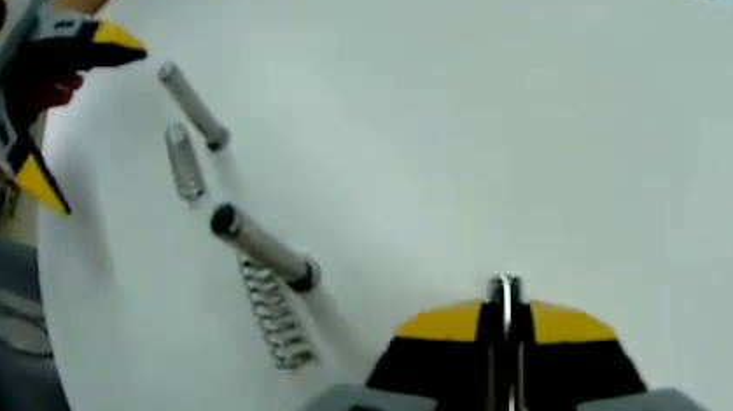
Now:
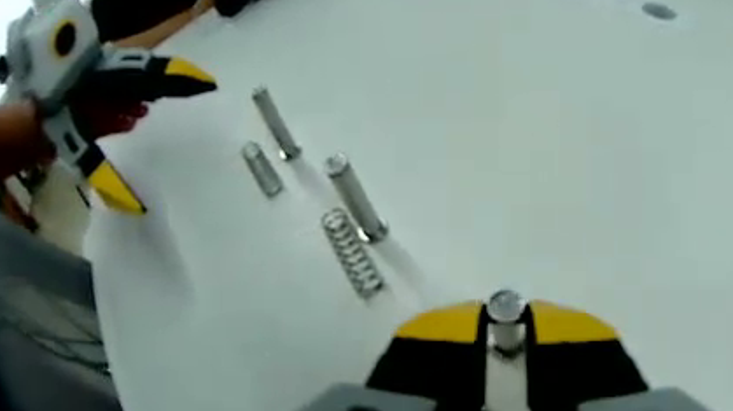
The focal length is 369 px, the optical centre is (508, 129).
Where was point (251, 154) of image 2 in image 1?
[174, 140]
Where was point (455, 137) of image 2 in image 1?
[419, 140]
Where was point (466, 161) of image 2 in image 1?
[430, 181]
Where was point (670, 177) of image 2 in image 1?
[703, 232]
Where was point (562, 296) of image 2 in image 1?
hidden
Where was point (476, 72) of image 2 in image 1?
[461, 41]
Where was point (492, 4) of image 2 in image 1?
out of view
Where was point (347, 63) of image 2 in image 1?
[302, 15]
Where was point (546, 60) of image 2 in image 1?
[556, 33]
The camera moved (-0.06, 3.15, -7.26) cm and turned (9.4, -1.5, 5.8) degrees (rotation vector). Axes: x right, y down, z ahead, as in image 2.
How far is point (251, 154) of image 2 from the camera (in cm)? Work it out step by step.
Same point in image 1: (174, 140)
Lens distortion: too large to triangulate
Depth ≈ 21.9 cm
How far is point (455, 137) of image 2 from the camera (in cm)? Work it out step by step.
Same point in image 1: (419, 140)
Lens distortion: small
Without the rotation = (419, 140) rotated by (-9.4, 1.5, -5.8) degrees = (432, 210)
Disparity in y = 210 - 137 = 73 px
Pixels from centre = 210 - 129 = 81 px
Depth = (focal length * move down - pixels from centre * move ahead) / disparity = (369 * 3.15 - 81 * (-7.26)) / 73 = (1162.35 - (-588.06)) / 73 = 1750.41 / 73 = 24.0 cm
